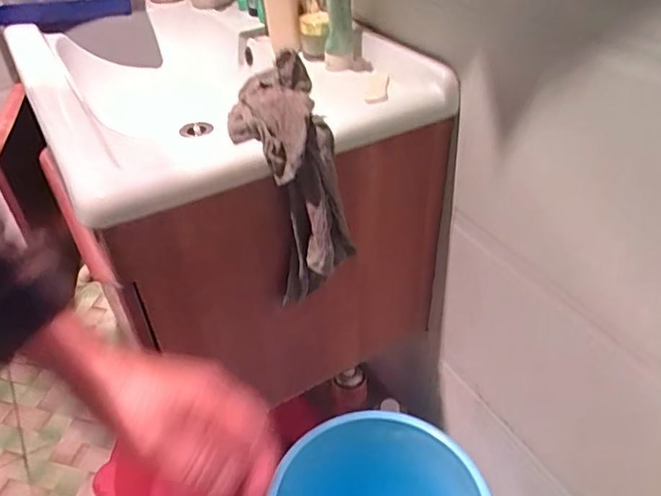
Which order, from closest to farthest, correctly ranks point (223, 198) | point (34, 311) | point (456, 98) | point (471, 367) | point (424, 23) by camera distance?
point (34, 311) < point (223, 198) < point (456, 98) < point (424, 23) < point (471, 367)

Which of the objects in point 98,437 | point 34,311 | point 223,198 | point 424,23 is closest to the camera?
point 34,311

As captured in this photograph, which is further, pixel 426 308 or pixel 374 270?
pixel 426 308

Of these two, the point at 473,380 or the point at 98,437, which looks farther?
the point at 98,437

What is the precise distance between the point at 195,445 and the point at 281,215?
0.34 metres

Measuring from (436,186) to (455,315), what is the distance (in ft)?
0.73

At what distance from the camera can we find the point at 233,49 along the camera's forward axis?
98.4 centimetres

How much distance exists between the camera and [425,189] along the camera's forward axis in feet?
2.61

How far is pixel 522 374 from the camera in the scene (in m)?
0.83

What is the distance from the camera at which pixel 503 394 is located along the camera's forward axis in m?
0.87

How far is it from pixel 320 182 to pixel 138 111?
78.4 cm

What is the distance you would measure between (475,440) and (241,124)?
2.218 feet

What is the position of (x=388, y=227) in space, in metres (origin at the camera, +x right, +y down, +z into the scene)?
(0.086, -0.030, 0.802)

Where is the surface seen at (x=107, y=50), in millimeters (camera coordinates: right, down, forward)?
(-423, -373, 1026)

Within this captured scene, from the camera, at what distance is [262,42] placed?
89.7cm

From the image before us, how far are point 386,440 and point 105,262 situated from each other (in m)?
0.54

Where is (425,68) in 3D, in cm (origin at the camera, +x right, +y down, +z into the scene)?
(12.3, -23.2, 70.0)

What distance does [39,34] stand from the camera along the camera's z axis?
3.070 ft

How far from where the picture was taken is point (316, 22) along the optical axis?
787mm

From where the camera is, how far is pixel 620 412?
2.241ft

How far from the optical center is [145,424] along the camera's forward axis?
1.034 feet

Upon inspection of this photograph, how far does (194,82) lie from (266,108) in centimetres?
60.2

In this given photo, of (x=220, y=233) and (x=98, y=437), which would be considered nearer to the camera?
(x=220, y=233)
